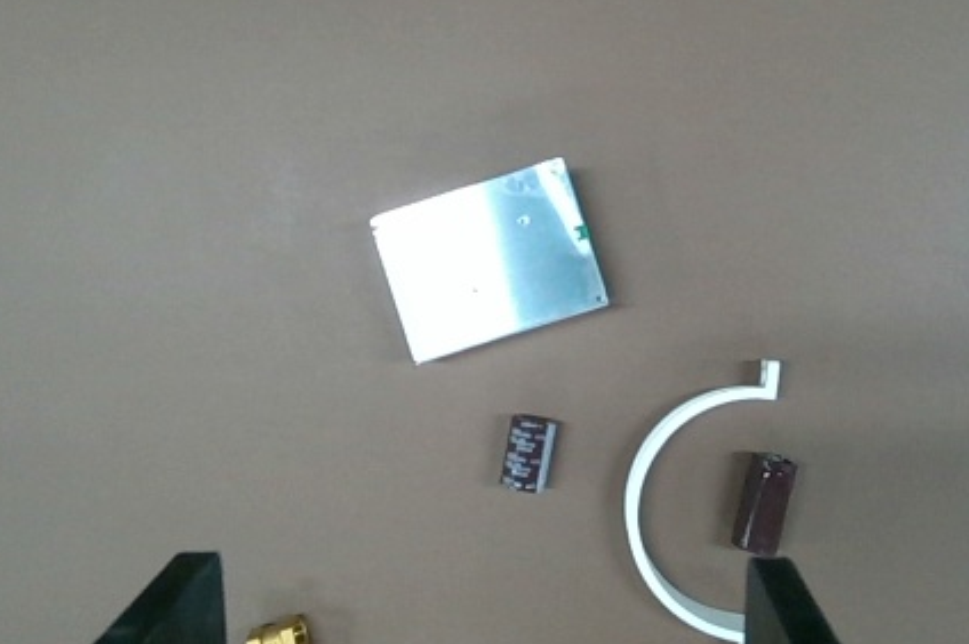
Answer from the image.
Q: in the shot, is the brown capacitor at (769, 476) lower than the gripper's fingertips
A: No.
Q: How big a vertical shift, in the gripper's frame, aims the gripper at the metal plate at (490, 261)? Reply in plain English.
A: In the tool frame, the up-or-down offset from the tool line to the metal plate at (490, 261) is 1.3 inches up.
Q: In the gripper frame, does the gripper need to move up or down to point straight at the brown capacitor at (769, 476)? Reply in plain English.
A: In the tool frame, pointing straight at the brown capacitor at (769, 476) requires the gripper to move down.
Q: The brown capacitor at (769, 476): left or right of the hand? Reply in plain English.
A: The lateral correction needed for the brown capacitor at (769, 476) is to the right.
